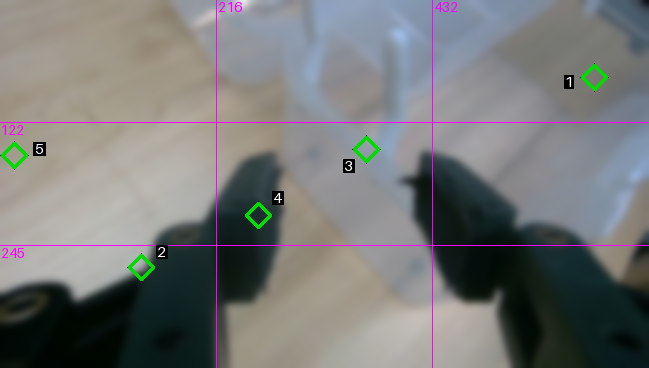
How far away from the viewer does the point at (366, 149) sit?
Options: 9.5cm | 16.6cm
16.6cm

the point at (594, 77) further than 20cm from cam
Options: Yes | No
Yes

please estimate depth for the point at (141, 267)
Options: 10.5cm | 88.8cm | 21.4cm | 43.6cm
21.4cm

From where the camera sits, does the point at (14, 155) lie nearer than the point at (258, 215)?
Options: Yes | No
No

